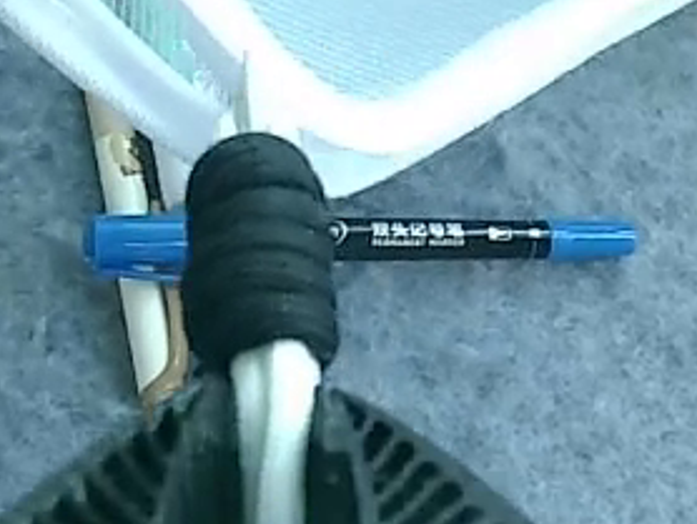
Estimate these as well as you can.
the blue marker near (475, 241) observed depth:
29 cm
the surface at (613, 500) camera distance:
29 cm
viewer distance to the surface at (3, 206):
28 cm
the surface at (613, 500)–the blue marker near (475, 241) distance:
7 cm
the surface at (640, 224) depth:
31 cm
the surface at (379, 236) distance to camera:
28 cm
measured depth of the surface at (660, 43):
33 cm
